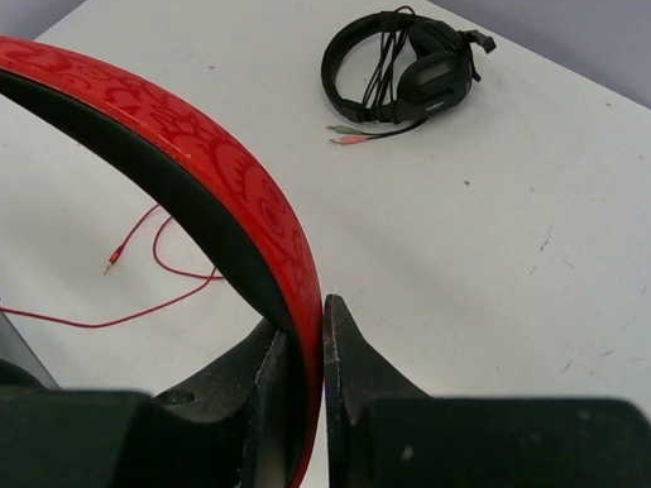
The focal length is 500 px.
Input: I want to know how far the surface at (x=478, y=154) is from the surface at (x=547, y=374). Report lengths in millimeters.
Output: around 267 mm
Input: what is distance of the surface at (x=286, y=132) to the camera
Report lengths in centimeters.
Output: around 65.5 cm
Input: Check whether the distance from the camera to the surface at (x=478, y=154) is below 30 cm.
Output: no
